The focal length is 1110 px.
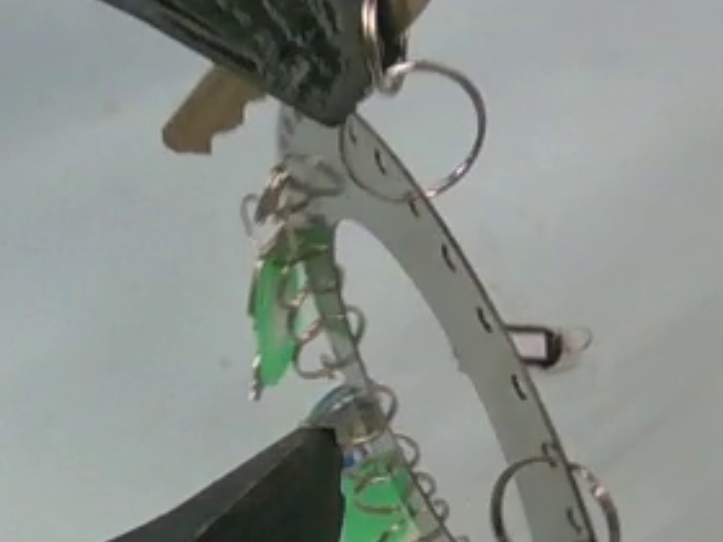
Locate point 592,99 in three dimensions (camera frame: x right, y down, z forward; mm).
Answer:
(129, -95, 608)

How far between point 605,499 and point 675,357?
0.09m

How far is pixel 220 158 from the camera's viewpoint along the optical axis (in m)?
0.57

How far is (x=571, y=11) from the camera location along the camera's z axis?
2.167 ft

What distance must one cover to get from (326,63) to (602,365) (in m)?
0.36

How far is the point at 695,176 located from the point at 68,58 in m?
0.33

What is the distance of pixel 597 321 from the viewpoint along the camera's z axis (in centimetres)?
50.4

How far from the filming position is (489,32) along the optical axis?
0.65 metres

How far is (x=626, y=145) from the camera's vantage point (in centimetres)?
58.3

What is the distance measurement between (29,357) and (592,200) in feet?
0.88

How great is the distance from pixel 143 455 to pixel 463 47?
0.989ft

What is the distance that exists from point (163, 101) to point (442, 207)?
6.15 inches

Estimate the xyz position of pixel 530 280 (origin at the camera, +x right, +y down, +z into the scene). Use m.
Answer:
(0.081, 0.004, 0.522)

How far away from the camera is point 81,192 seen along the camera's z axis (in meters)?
0.56

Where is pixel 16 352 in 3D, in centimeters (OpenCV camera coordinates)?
(-13.9, 3.5, 49.6)

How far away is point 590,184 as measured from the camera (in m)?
0.56

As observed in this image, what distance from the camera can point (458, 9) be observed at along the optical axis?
660 millimetres

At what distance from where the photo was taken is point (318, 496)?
5.36 inches
